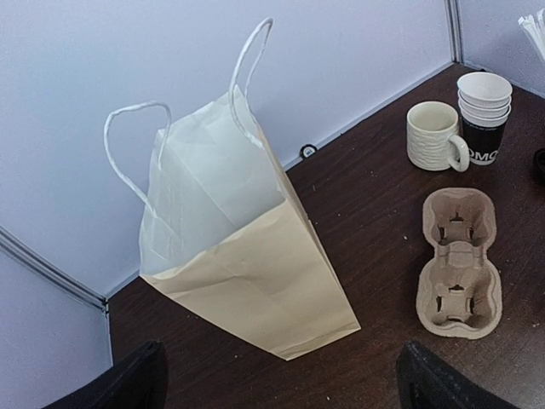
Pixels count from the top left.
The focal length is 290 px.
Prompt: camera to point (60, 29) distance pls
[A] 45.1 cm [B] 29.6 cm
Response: B

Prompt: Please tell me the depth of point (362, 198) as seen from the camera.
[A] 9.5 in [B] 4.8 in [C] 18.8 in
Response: C

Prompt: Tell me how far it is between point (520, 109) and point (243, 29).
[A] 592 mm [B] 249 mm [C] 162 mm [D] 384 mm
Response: A

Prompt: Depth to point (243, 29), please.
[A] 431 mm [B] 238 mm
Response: A

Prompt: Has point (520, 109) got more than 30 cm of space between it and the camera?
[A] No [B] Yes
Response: B

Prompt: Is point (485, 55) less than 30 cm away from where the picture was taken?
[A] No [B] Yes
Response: A

